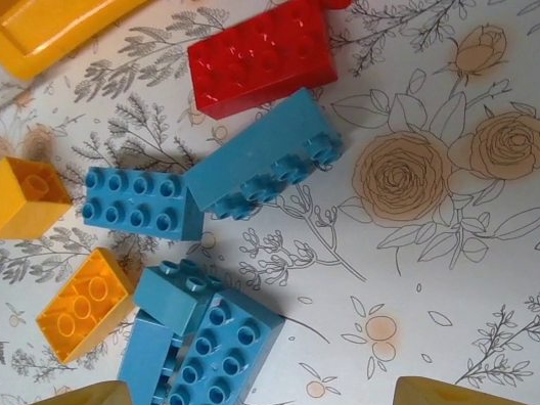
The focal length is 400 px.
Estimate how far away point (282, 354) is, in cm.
19.2
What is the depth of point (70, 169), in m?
0.244
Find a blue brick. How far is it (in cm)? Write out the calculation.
Location: (237, 332)
Edge pixels: (190, 347), (253, 379)
Apparent size = √((253 - 190)² + (379 - 347)²) = 71 px
True size ≈ 3.2 cm
Distance from the camera = focal length × true size / apparent size = 400 × 3.2 / 71 = 18.0 cm
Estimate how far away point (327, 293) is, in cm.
18.2
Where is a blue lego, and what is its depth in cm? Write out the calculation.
Location: (278, 150)
Edge pixels: (199, 207), (325, 120)
Apparent size = √((325 - 199)² + (207 - 120)²) = 153 px
True size ≈ 6.3 cm
Distance from the camera = focal length × true size / apparent size = 400 × 6.3 / 153 = 16.5 cm
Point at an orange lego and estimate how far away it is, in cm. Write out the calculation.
Location: (94, 301)
Edge pixels: (62, 287), (111, 330)
Apparent size = √((111 - 62)² + (330 - 287)²) = 65 px
True size ≈ 3.5 cm
Distance from the camera = focal length × true size / apparent size = 400 × 3.5 / 65 = 21.5 cm
